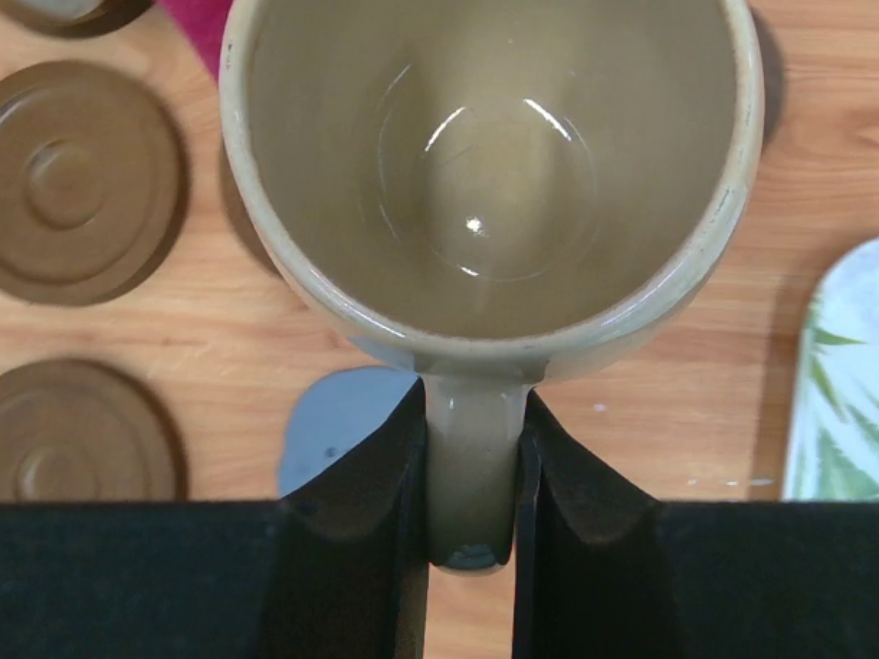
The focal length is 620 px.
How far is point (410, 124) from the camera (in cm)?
14.2
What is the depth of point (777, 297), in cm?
25.3
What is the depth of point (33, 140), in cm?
27.5
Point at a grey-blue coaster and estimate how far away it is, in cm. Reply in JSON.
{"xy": [348, 403], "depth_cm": 26.4}
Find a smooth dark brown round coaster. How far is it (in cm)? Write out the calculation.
Pixel: (64, 184)
Opposite edges: (66, 62), (66, 304)
Size in pixels = 304 − 62 = 242 px
Actual size ≈ 10.8 cm
Distance = focal length × actual size / size in pixels = 620 × 10.8 / 242 = 27.7 cm
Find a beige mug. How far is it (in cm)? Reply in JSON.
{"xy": [492, 120], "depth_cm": 14.8}
